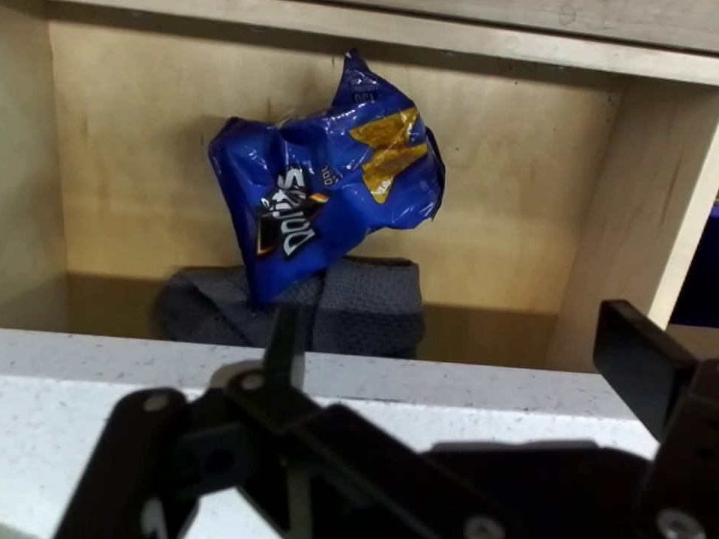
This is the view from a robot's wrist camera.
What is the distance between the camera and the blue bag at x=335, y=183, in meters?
Estimated at 0.292 m.
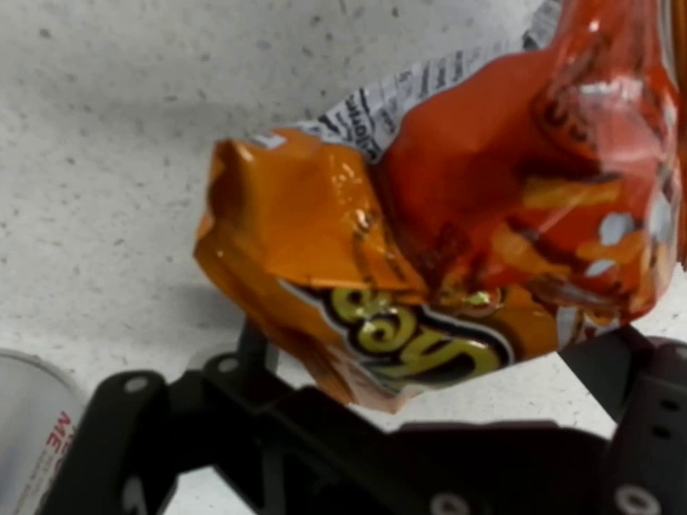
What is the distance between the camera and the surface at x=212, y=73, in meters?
Estimated at 0.128 m.
